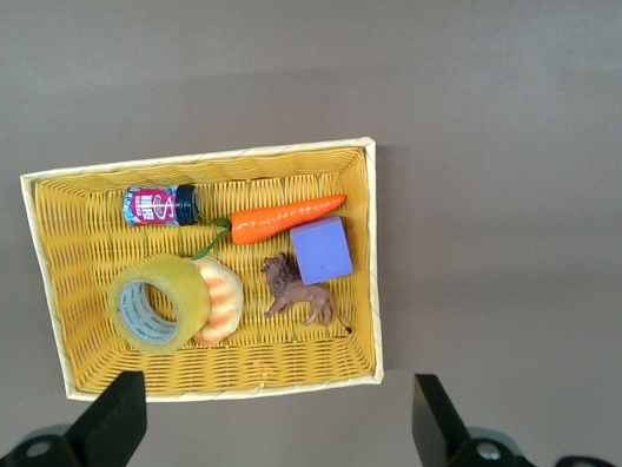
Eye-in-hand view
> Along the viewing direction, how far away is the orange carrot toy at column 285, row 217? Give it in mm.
About 537 millimetres.
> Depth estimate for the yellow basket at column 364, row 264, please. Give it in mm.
523 millimetres or so.
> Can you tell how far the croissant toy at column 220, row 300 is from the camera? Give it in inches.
21.8 inches from the camera.
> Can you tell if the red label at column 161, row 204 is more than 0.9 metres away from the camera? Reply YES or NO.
NO
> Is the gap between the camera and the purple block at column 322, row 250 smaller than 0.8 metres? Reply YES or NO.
YES
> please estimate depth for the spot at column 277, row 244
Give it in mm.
About 571 millimetres.
